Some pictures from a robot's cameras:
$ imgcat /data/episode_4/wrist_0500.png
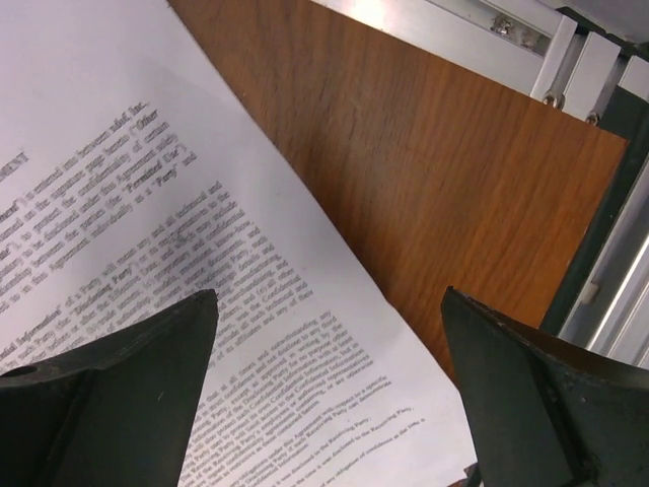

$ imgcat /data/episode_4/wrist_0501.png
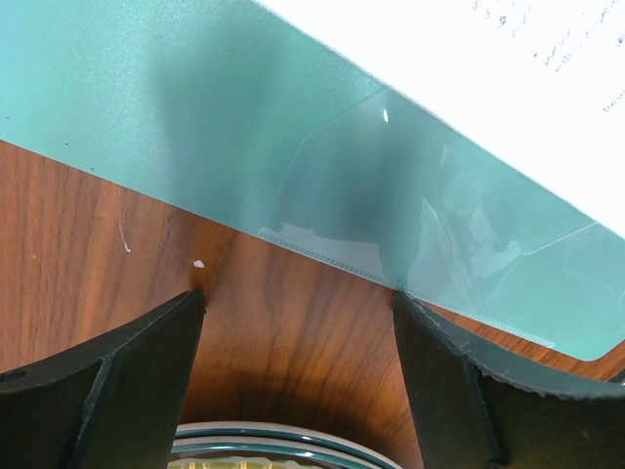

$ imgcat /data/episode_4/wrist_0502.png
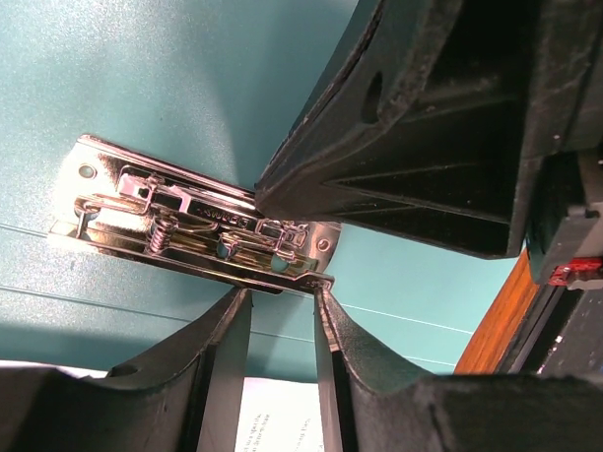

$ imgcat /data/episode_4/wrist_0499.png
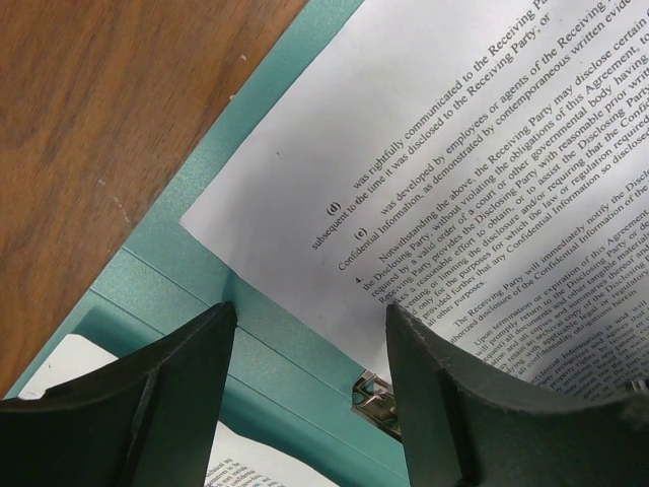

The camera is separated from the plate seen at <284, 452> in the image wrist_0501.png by 0.152 metres.
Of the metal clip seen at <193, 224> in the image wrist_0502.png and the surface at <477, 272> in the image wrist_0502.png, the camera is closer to the metal clip seen at <193, 224> in the image wrist_0502.png.
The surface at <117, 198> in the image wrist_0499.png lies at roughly 0.128 metres from the camera.
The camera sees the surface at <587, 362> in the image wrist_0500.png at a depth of 0.079 metres.
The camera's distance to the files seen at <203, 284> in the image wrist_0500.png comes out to 0.157 metres.
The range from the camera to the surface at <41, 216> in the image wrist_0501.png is 0.130 metres.
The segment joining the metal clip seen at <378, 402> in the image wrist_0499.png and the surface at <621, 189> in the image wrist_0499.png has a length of 0.121 metres.
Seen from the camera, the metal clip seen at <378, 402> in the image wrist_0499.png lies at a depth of 0.167 metres.
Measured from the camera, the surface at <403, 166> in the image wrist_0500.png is 0.163 metres away.
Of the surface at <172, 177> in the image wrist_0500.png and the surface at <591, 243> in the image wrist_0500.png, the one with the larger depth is the surface at <591, 243> in the image wrist_0500.png.
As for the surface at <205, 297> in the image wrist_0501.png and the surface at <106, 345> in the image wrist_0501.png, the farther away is the surface at <205, 297> in the image wrist_0501.png.
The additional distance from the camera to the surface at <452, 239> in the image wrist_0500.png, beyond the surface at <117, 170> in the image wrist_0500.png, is 0.045 metres.
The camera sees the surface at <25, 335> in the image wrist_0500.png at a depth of 0.145 metres.
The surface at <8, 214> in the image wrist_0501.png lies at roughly 0.130 metres from the camera.
